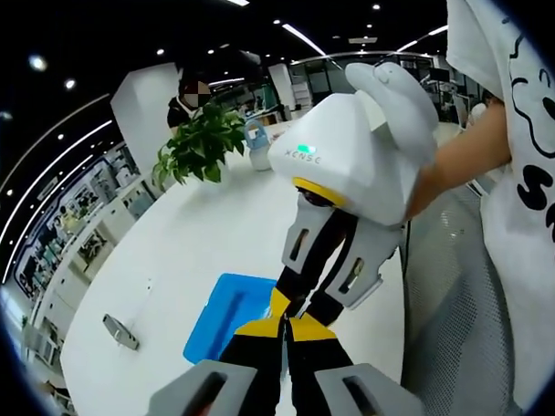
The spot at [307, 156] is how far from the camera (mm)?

It's about 72 millimetres away.

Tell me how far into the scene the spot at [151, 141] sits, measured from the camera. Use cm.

I'd estimate 223.1 centimetres.

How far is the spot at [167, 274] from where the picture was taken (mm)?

Depth: 438 millimetres.

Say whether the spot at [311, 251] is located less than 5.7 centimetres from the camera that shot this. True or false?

False

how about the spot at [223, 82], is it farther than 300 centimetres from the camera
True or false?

True

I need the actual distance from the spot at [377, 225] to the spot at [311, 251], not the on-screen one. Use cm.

I get 5.2 centimetres.

